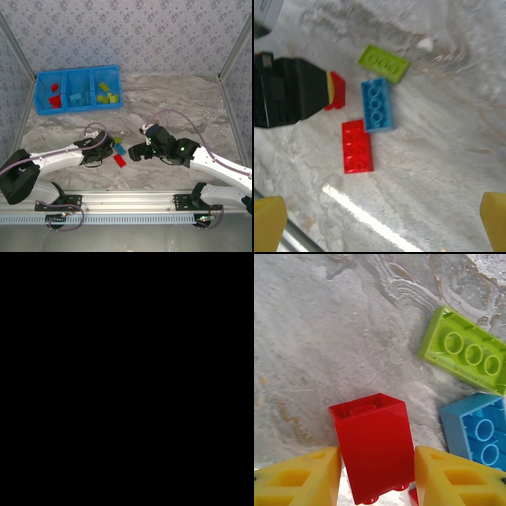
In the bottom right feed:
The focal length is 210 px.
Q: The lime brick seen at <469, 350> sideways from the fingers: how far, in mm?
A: right by 57
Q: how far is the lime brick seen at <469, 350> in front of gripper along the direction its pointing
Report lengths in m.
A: 0.054
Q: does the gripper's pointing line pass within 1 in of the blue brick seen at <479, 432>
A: no
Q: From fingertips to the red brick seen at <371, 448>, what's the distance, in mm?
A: 11
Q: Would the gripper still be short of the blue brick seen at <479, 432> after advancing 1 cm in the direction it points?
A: yes
